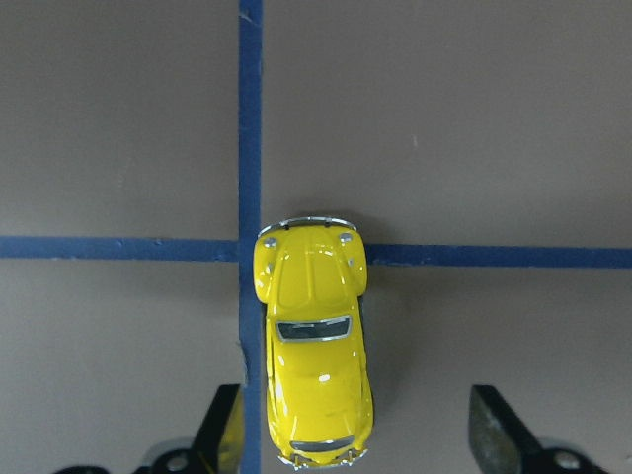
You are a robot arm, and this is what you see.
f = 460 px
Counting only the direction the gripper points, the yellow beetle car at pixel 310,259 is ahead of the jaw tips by 2.4 centimeters.
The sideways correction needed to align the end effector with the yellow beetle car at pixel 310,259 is 1.6 centimeters to the left.
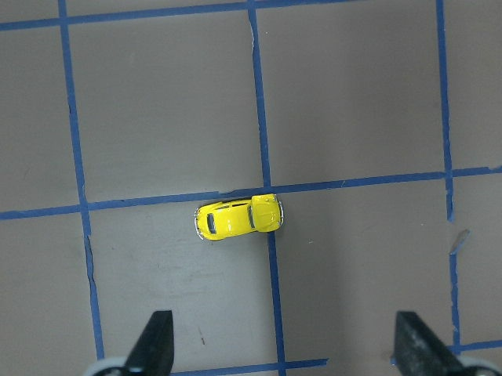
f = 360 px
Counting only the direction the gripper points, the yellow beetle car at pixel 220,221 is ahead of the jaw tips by 27.8 centimeters.
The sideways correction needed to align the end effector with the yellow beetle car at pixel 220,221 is 5.2 centimeters to the left.
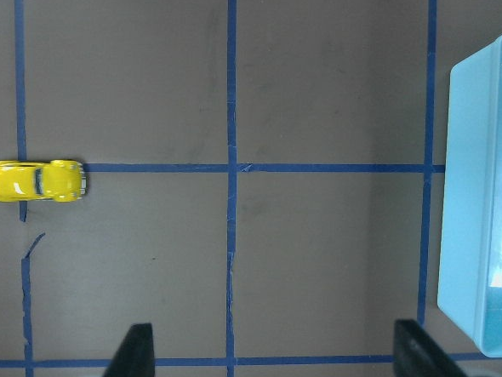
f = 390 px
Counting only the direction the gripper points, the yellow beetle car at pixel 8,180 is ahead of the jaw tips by 28.7 centimeters.
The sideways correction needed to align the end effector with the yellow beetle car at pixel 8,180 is 27.6 centimeters to the left.
